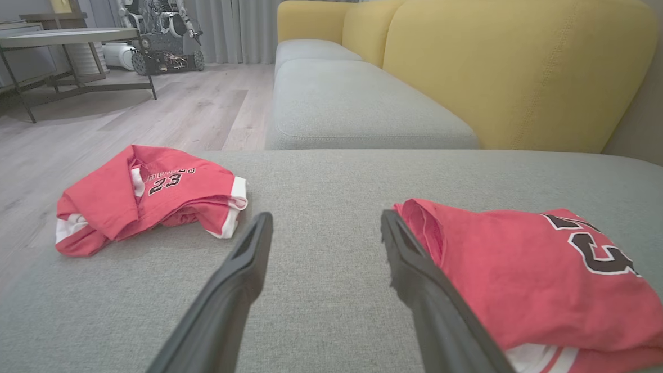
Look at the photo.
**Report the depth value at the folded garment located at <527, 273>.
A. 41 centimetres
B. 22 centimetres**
B.

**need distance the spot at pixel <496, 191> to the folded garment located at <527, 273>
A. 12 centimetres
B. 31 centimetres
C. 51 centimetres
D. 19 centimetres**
D.

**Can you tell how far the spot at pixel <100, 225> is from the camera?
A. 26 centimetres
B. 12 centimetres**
A.

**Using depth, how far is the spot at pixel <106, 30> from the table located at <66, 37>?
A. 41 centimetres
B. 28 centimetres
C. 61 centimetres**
B.

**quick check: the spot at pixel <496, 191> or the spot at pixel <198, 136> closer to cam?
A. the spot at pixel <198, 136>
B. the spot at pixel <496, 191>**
B.

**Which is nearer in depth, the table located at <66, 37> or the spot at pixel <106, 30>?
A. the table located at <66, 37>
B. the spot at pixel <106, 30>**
A.

